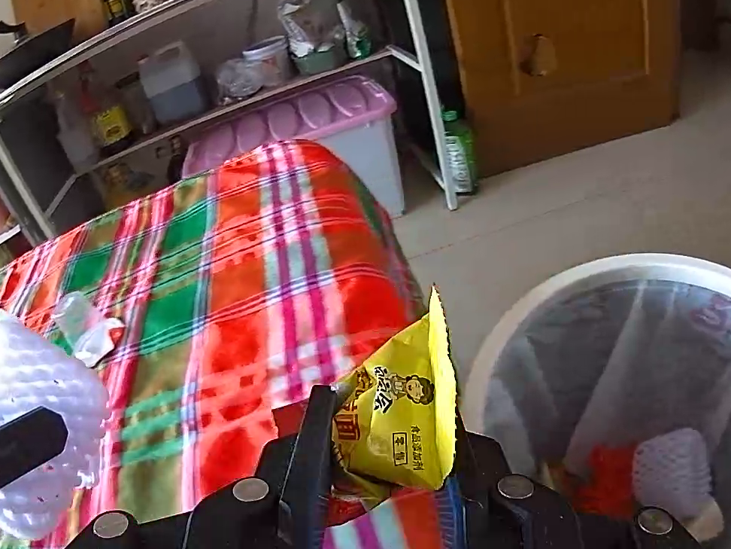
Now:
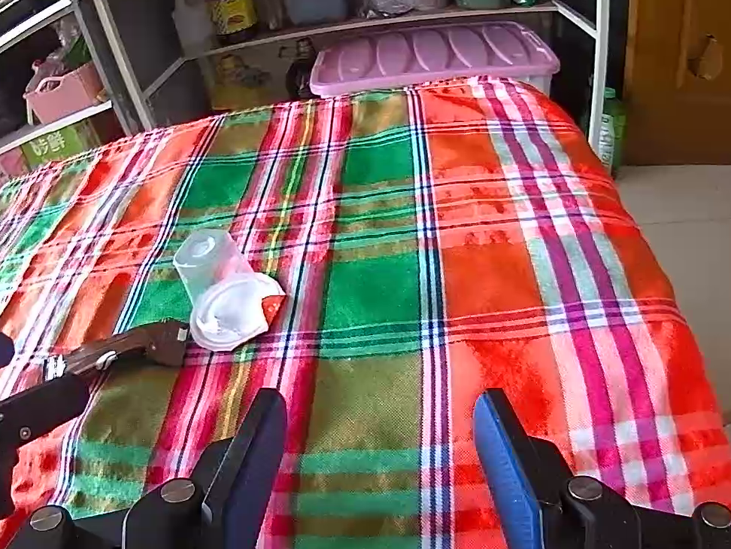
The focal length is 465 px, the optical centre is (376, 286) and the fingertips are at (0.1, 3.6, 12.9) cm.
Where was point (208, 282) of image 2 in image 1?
[81, 332]
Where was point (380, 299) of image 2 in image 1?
[175, 314]
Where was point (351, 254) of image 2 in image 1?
[162, 292]
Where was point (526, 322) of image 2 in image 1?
[253, 303]
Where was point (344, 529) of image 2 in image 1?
[146, 441]
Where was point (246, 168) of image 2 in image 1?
[106, 255]
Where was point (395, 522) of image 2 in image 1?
[171, 430]
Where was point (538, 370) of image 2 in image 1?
[256, 329]
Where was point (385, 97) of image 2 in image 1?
[195, 181]
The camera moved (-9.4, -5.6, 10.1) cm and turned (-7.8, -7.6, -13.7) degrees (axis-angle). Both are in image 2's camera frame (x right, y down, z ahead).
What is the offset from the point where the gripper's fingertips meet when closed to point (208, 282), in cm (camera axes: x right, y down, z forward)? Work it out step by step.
Match in image 1: (81, 332)
Lens distortion: too large to triangulate
Depth by eye ≈ 19.2 cm
Right of the camera ≈ -7.2 cm
Down from the camera ≈ -0.2 cm
From the fingertips = (right, down, depth) - fingertips = (-7.2, -0.2, 19.2) - (0.1, 3.6, 12.9) = (-7.3, -3.8, 6.3) cm
Is that point where the fingertips would close? no
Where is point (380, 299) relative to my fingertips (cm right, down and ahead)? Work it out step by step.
Match in image 1: (175, 314)
Lens distortion: too large to triangulate
Depth by eye ≈ 20.2 cm
Right of the camera = (x - centre x) * depth / focal length = (380 - 376) * 20.2 / 465 = 0.2 cm
Down from the camera = (y - centre y) * depth / focal length = (299 - 286) * 20.2 / 465 = 0.6 cm
From the fingertips = (right, down, depth) - fingertips = (0.2, 0.6, 20.2) - (0.1, 3.6, 12.9) = (0.1, -3.0, 7.3) cm
Is that point where the fingertips would close? no
